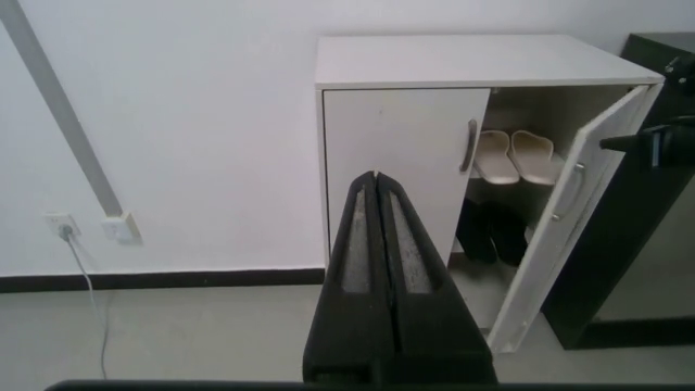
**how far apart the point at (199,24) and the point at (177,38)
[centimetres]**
Somewhere around 5.5cm.

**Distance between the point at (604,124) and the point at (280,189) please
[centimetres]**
Around 69.8cm, point to point.

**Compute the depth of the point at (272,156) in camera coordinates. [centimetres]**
About 87.2cm from the camera.

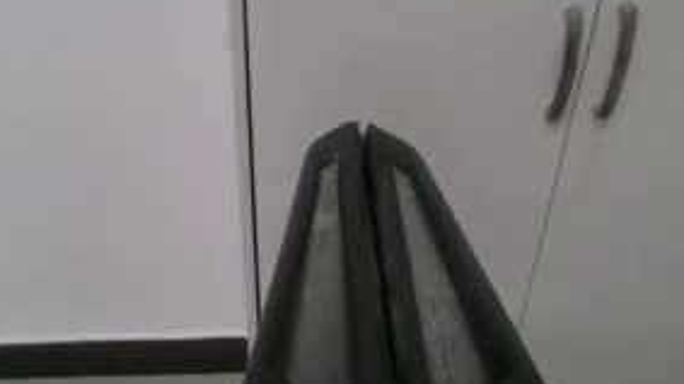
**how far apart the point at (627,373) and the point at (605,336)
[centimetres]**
Somewhere around 6.7cm.

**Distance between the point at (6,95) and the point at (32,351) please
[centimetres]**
Around 42.0cm, point to point.

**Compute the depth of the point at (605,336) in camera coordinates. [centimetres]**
About 76.5cm from the camera.

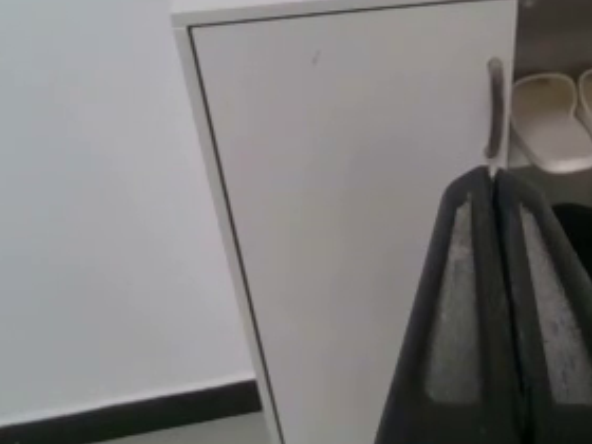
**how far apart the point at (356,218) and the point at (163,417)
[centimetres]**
Somewhere around 67.6cm.

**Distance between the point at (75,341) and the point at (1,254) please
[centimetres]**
Around 17.2cm, point to point.

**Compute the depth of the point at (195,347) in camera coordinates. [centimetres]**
About 107.2cm from the camera.

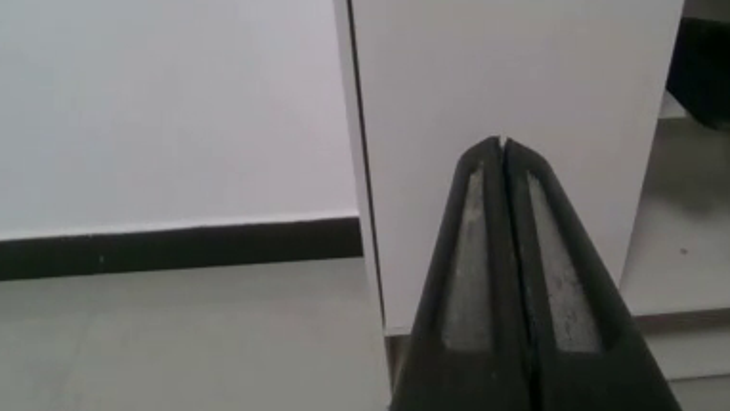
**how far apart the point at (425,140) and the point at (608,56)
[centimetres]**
Somewhere around 15.3cm.

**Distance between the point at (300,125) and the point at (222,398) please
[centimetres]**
Around 34.8cm, point to point.

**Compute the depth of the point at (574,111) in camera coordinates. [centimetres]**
About 47.2cm from the camera.

